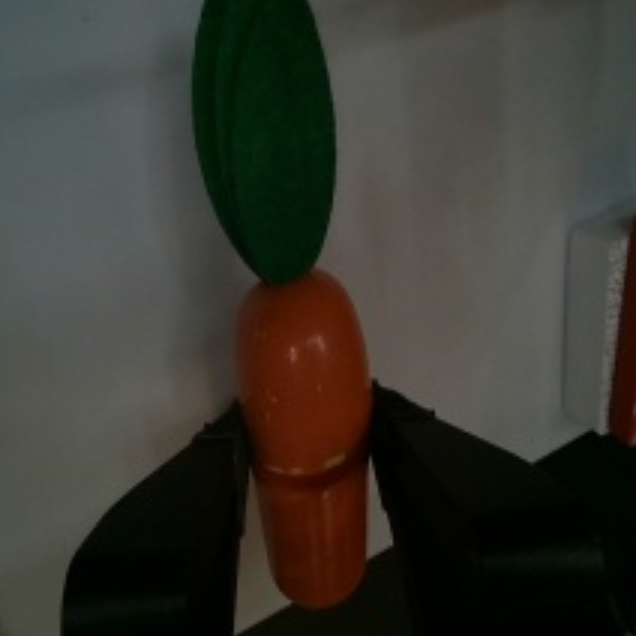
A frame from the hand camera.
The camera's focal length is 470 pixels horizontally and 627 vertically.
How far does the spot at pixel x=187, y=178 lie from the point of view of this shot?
0.144 m
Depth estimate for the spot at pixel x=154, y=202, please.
0.143 m
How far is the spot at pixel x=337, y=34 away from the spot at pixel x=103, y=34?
0.068 m
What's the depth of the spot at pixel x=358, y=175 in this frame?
0.161 m
